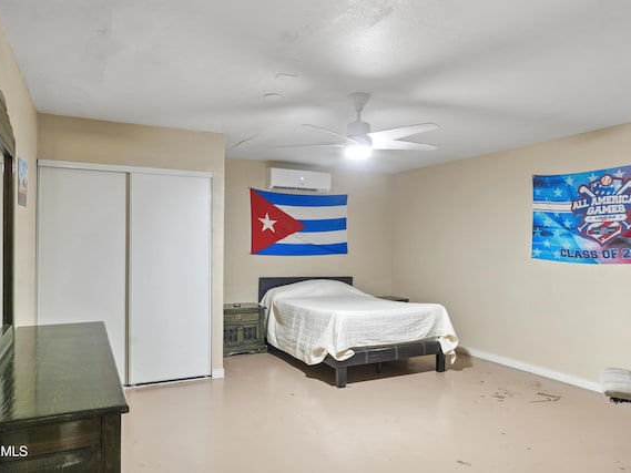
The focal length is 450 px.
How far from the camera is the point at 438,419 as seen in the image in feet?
11.2

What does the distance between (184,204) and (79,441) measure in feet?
10.1

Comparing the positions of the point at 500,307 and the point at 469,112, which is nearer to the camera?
the point at 469,112

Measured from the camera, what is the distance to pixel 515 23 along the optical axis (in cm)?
219

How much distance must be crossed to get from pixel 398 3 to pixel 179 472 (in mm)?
2691

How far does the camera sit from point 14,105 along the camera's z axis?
258 cm

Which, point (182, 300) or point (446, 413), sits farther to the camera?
point (182, 300)

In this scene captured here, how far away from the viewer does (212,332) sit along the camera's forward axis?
14.1ft

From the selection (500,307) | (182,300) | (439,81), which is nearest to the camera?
(439,81)

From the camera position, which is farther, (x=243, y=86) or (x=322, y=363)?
(x=322, y=363)

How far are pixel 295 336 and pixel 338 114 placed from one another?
2.32 m

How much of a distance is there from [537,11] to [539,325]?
352 cm

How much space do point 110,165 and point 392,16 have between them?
2837 mm

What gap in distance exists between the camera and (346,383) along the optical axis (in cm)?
424

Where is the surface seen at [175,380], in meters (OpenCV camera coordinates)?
(-1.30, 1.34, 4.13)

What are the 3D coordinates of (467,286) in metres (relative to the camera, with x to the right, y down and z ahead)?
(1.85, 0.61, 5.54)

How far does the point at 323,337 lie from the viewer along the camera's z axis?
4.23 meters

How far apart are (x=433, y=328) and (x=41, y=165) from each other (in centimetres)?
388

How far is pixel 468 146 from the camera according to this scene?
490 cm

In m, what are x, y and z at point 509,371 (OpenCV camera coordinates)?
(2.04, 1.42, 4.78)

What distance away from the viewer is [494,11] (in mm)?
2065

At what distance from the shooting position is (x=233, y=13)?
6.83 feet

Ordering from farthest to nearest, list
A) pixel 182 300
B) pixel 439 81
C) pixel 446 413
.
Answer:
pixel 182 300 → pixel 446 413 → pixel 439 81
